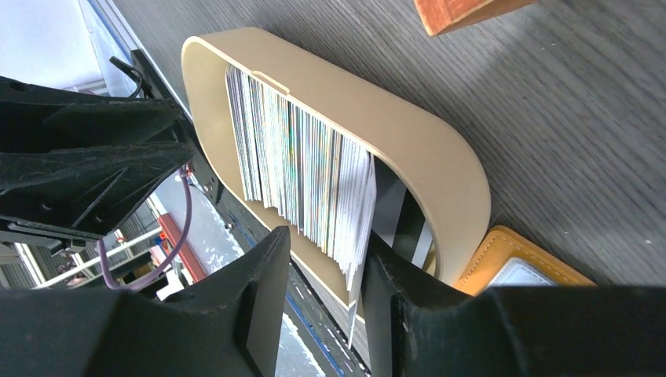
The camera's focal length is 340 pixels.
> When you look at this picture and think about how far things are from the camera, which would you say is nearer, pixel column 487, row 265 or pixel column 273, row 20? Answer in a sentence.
Pixel column 487, row 265 is closest.
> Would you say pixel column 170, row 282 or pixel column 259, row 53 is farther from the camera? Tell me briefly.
Probably pixel column 170, row 282.
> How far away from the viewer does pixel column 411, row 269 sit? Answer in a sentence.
The depth is 94 millimetres.
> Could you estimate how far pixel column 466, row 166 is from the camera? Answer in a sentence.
The camera is 118 millimetres from pixel column 466, row 166.
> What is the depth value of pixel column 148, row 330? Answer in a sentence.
It's roughly 39 millimetres from the lens.
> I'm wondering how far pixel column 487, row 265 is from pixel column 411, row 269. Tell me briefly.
Looks like 65 millimetres.
